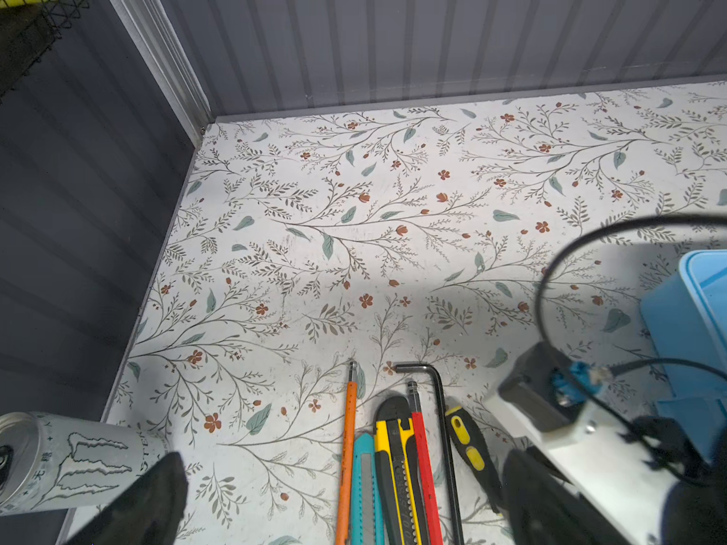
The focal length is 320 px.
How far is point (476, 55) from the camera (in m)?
0.51
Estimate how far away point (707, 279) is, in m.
0.30
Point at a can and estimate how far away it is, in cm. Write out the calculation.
Pixel: (38, 461)
Edge pixels: (53, 415), (63, 507)
Span in the image = √((63 - 53)² + (507 - 415)²) = 93 px
Real span ≈ 6.1 cm
Depth = focal length · real span / span in the image = 320 · 6.1 / 93 = 21.0 cm
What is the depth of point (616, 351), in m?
0.33
